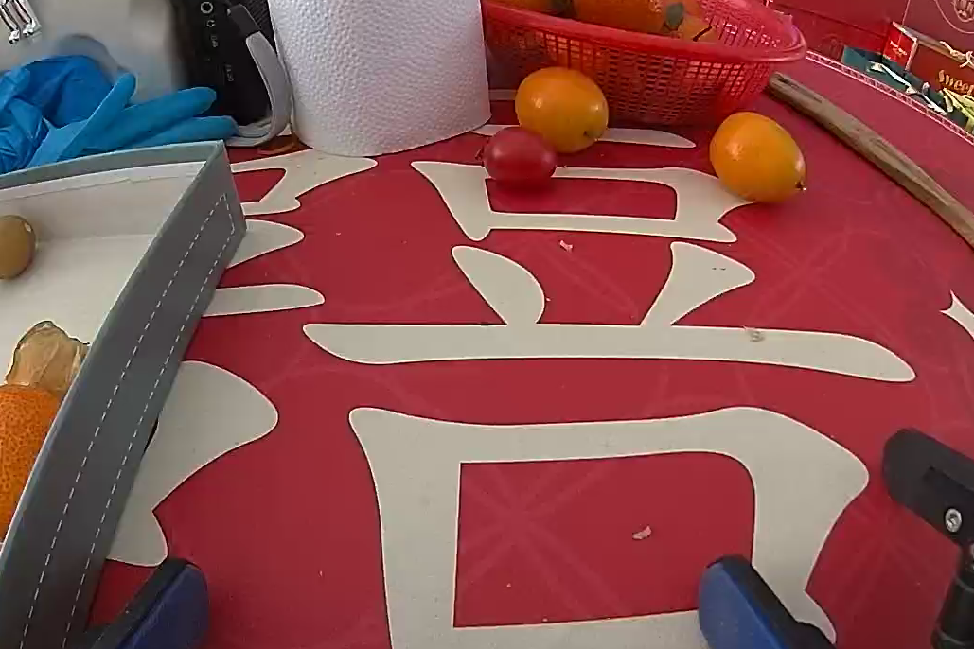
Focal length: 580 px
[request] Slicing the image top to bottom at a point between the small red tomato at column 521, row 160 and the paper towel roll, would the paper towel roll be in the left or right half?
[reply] left
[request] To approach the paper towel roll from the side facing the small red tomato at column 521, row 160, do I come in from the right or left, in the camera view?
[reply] right
